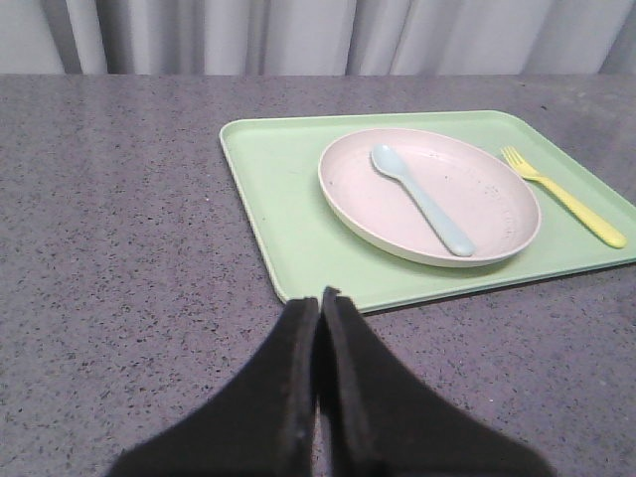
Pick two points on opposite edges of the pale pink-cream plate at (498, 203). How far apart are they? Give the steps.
Physical span ≈ 19.2 cm
Edge pixels: (319, 165), (538, 232)
Span in the image = sqrt((538 - 319)^2 + (232 - 165)^2) = 229 px
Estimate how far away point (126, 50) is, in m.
0.588
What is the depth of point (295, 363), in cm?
8.6
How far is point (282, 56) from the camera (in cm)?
64.6
